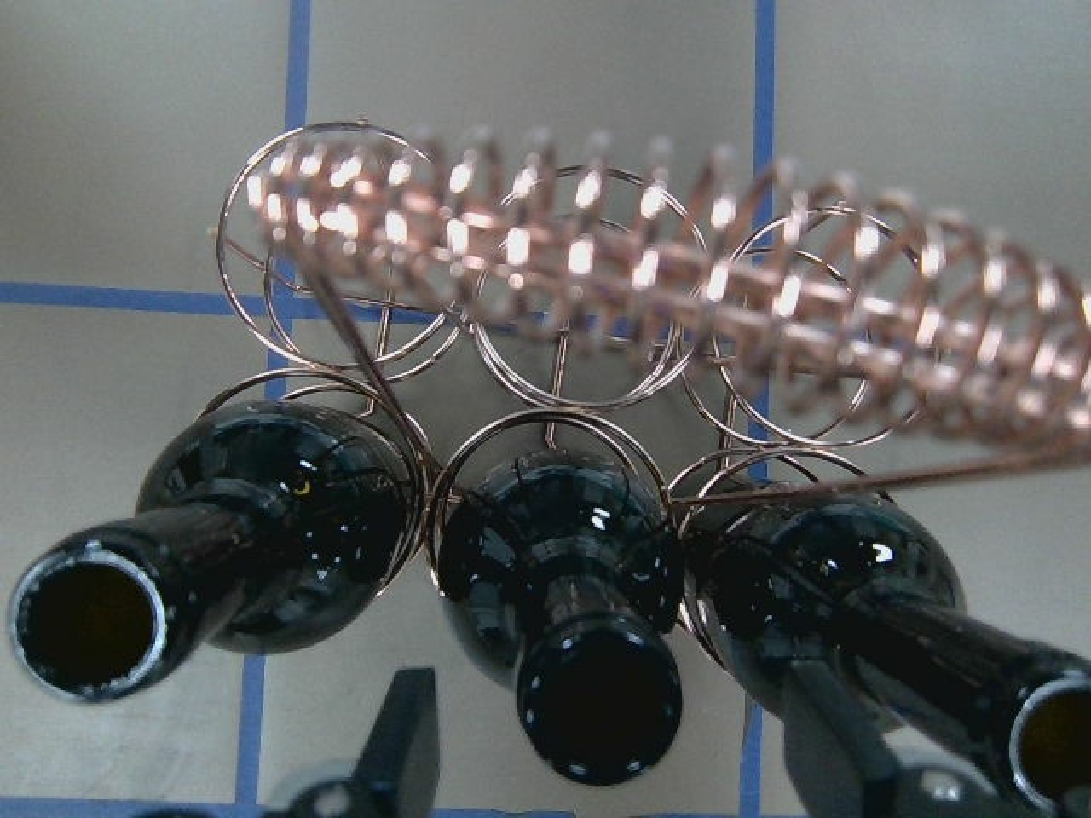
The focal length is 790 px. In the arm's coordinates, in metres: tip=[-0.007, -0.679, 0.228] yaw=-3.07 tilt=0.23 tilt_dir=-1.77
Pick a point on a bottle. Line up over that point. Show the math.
Bottle: at (558, 554)
Going straight down, the gripper lands at: (609, 700)
Error right in the picture: about -0.007 m
Error up in the picture: about 0.027 m
Picture right, in the arm's axes = (cos(yaw), sin(yaw)) = (cos(-3.07), sin(-3.07)) = (-0.997, -0.072)
Picture up, in the arm's axes = (-sin(yaw), cos(yaw)) = (0.072, -0.997)
Move = error right * picture right + error up * picture up = -0.007 * (-0.997, -0.072) + 0.027 * (0.072, -0.997) = (0.009, -0.026) m
New position = tip + move = (-0.007, -0.679) + (0.009, -0.026) = (0.002, -0.705) m
Length of the move = sqrt(0.009^2 + (-0.026)^2) = 0.028 m
Already lined up (within 0.02 m)? 0.028 >= 0.02, so no
